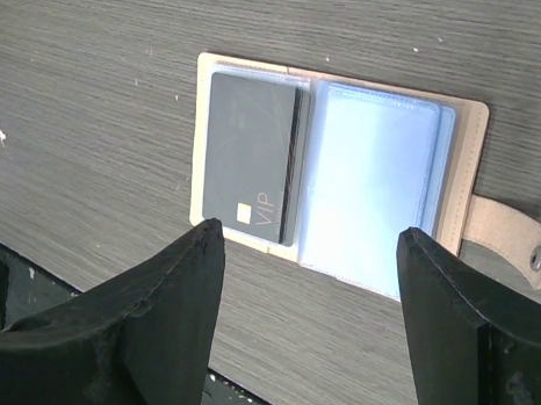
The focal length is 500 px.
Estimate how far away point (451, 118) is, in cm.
21.4
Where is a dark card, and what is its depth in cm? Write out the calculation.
Location: (253, 118)
Endpoints: (244, 233), (258, 80)
Apparent size = sqrt((258 - 244)^2 + (233 - 80)^2) = 154 px
True size ≈ 8.6 cm
Depth = focal length * true size / apparent size = 500 * 8.6 / 154 = 27.9 cm
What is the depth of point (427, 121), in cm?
22.0
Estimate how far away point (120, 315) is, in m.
0.08
